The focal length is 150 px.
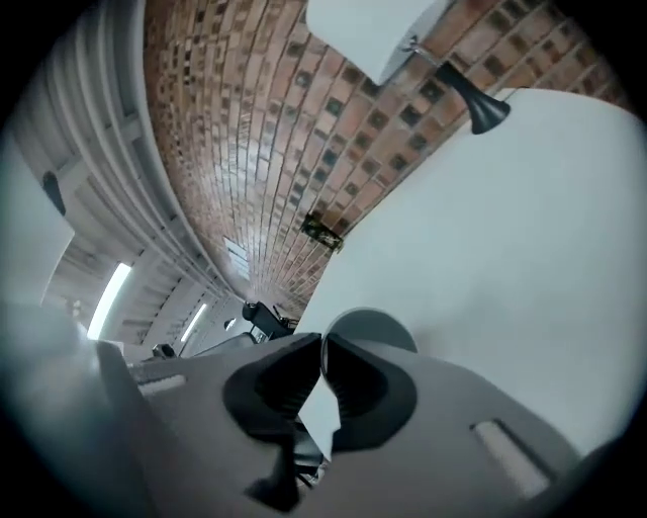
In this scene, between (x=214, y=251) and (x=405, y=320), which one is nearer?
(x=405, y=320)

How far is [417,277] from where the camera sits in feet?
0.587

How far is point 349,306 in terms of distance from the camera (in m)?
0.297

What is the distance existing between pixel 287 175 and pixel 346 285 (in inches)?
19.61

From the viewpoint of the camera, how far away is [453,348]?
3.57 inches

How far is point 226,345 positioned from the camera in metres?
0.124

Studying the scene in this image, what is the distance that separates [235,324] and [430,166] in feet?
17.187

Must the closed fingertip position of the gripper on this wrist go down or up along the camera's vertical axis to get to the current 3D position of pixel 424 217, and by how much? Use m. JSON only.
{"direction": "up", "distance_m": 0.123}

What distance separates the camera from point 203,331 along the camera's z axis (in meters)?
3.460

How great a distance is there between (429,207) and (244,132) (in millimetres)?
697

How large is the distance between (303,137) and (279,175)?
210 mm

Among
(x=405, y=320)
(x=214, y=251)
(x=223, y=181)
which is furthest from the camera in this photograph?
(x=214, y=251)

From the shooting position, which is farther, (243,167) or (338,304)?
(243,167)

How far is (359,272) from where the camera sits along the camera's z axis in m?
0.347

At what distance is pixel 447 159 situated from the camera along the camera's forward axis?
0.238 meters

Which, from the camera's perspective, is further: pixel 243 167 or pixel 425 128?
pixel 243 167

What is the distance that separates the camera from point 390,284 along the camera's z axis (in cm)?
22.1

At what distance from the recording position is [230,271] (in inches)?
104.45

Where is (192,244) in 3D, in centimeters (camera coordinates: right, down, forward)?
(-271.3, -26.9, 257.8)

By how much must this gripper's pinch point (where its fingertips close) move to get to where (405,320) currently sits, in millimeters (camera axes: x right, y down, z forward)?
(101, 19, 50)

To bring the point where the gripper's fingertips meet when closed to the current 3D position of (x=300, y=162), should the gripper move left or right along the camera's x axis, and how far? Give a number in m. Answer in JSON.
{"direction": "left", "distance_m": 0.078}

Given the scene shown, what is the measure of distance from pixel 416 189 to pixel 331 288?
35.1cm

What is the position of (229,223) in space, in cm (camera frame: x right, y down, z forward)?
(-76.9, -28.0, 112.1)

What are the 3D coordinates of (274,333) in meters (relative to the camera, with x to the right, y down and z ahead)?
(-0.498, 0.765, 1.405)

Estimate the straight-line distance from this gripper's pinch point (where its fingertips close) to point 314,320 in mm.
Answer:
338

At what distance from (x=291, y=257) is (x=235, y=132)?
2.766 feet

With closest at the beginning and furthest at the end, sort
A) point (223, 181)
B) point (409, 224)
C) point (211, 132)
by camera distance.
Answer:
point (409, 224)
point (211, 132)
point (223, 181)
